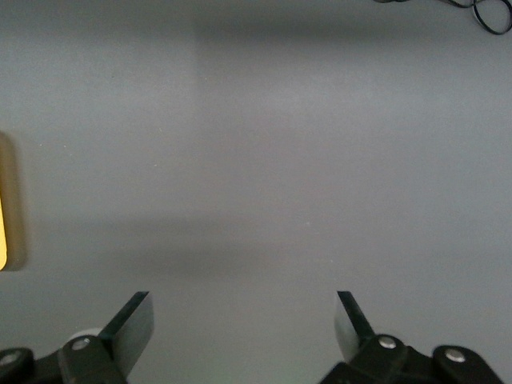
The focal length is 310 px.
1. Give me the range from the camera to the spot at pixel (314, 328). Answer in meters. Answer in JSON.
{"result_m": 0.604}
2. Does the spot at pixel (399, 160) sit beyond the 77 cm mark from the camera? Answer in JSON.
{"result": false}
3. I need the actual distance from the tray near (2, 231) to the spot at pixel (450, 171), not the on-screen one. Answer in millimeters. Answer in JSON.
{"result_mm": 817}
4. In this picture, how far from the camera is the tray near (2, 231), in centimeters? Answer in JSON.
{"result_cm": 55.9}
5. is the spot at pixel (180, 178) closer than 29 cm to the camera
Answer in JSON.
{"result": false}
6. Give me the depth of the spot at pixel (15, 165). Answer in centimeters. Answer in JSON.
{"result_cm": 55.2}
